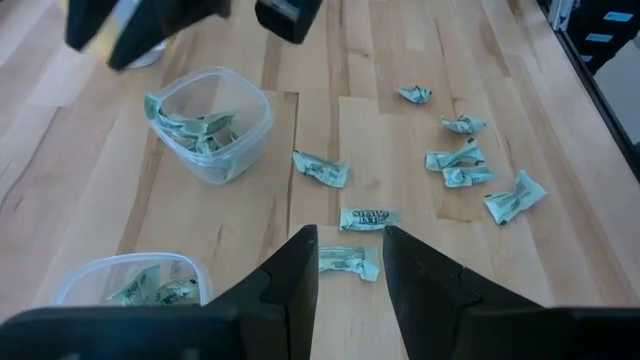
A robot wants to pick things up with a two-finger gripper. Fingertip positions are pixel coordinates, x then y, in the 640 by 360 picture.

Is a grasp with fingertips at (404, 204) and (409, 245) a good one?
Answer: No

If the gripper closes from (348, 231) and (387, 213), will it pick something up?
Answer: No

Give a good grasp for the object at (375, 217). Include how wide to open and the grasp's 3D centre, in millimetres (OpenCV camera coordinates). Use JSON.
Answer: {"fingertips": [[366, 202], [369, 243]], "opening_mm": 38, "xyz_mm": [39, 34, 279]}

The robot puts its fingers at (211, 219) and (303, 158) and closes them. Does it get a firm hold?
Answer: No

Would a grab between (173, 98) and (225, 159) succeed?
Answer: No

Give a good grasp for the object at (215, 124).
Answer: [[157, 150], [247, 102]]

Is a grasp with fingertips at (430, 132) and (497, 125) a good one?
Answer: Yes

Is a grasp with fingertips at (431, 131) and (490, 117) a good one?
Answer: Yes

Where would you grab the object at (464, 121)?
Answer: [[435, 126], [491, 130]]

